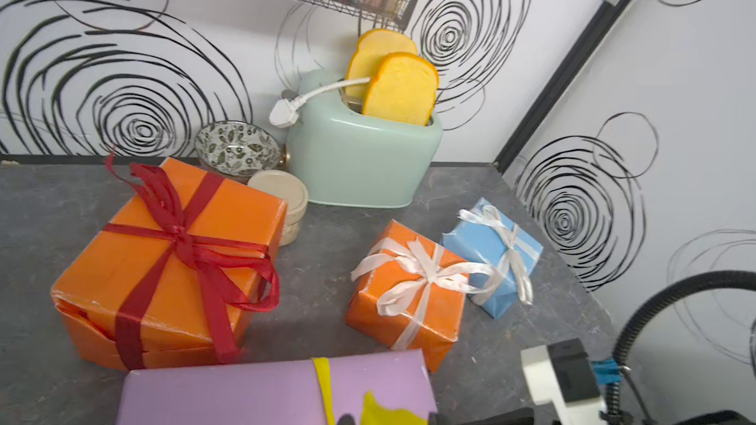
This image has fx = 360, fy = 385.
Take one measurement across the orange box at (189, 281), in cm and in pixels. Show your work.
Actual size ≈ 16.2 cm
Edge pixels: (90, 243), (267, 311)
Size in pixels = √((267 - 90)² + (311 - 243)²) = 190 px
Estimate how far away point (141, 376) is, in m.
0.256
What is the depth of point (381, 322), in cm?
44.7
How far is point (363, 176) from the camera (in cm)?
55.8
